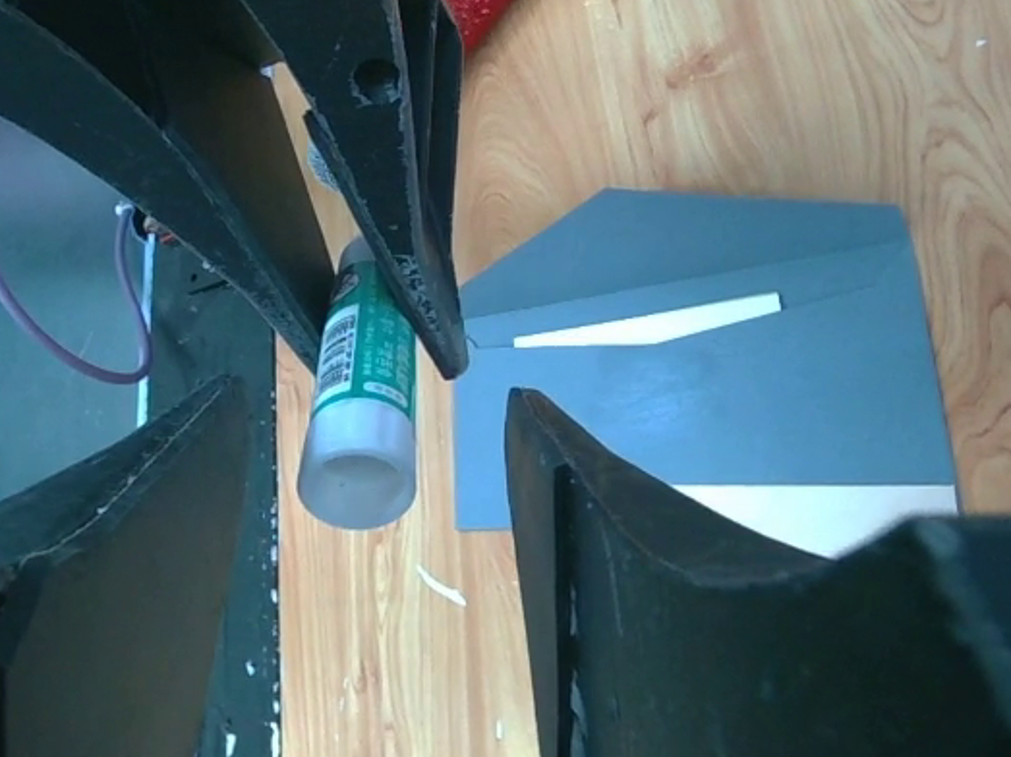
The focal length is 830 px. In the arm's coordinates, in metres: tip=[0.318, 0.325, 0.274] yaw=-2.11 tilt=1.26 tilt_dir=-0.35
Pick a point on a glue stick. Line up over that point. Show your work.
Glue stick: pixel (356, 481)
Spot straight below the gripper: (374, 398)
Gap right in the image ~ 0.003 m
Gap up in the image ~ -0.016 m
Image right, in the arm's axes = (cos(yaw), sin(yaw)) = (cos(-2.11), sin(-2.11)) = (-0.513, -0.858)
Image up, in the arm's axes = (-sin(yaw), cos(yaw)) = (0.858, -0.513)
Move = gap right * image right + gap up * image up = 0.003 * (-0.513, -0.858) + (-0.016) * (0.858, -0.513) = (-0.015, 0.006) m
New position = tip + move = (0.318, 0.325) + (-0.015, 0.006) = (0.303, 0.331) m
Length of the move = sqrt((-0.015)**2 + 0.006**2) = 0.016 m
Already lined up (within 0.02 m)? 0.016 < 0.02, so yes
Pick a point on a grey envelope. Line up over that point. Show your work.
Grey envelope: pixel (781, 400)
Spot straight below the gripper: (374, 398)
Gap right in the image ~ 0.033 m
Gap up in the image ~ 0.040 m
Image right, in the arm's axes = (cos(yaw), sin(yaw)) = (cos(-2.11), sin(-2.11)) = (-0.513, -0.858)
Image up, in the arm's axes = (-sin(yaw), cos(yaw)) = (0.858, -0.513)
Move = gap right * image right + gap up * image up = 0.033 * (-0.513, -0.858) + 0.040 * (0.858, -0.513) = (0.017, -0.049) m
New position = tip + move = (0.318, 0.325) + (0.017, -0.049) = (0.335, 0.276) m
Length of the move = sqrt(0.017**2 + (-0.049)**2) = 0.052 m
Already lined up (within 0.02 m)? 0.052 >= 0.02, so no
